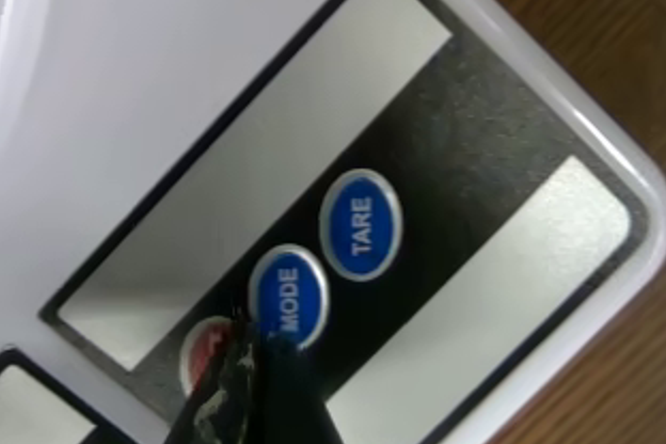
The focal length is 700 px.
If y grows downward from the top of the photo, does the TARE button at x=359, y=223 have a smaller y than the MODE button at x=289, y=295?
Yes.
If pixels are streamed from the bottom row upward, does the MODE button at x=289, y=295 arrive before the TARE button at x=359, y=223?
Yes.
